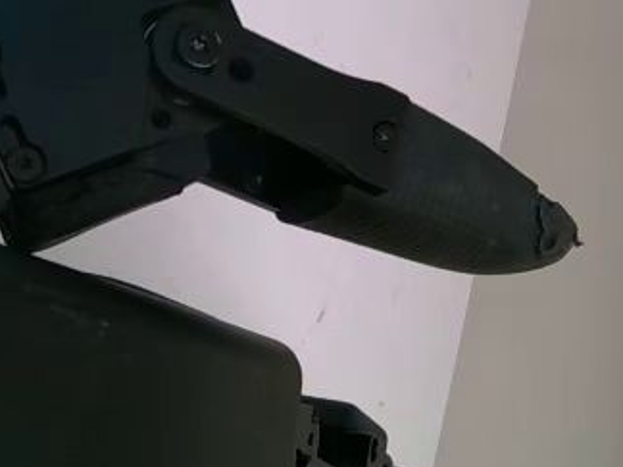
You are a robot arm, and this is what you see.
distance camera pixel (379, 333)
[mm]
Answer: Maybe 439 mm.
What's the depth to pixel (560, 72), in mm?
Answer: It's 628 mm away.
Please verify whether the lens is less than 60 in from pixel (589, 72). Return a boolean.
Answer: true
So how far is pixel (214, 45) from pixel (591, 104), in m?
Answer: That's roughly 0.584 m.
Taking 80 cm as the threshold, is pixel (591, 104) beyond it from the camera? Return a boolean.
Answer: false
